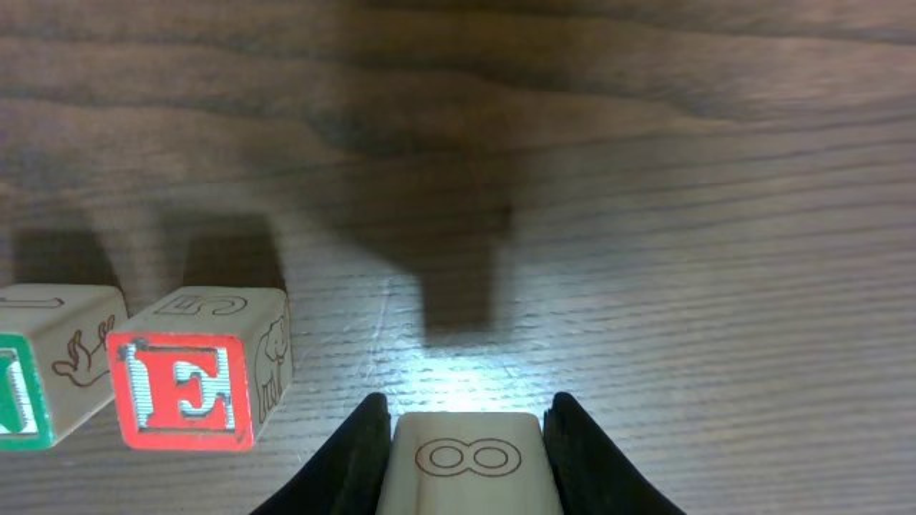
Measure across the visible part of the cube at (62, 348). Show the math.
True size ≈ 3.9 cm
Opposite edges: (62, 285), (62, 437)
Apparent size = 437 − 285 = 152 px
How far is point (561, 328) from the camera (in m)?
0.14
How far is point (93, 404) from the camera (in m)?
0.12
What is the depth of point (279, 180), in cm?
12.1
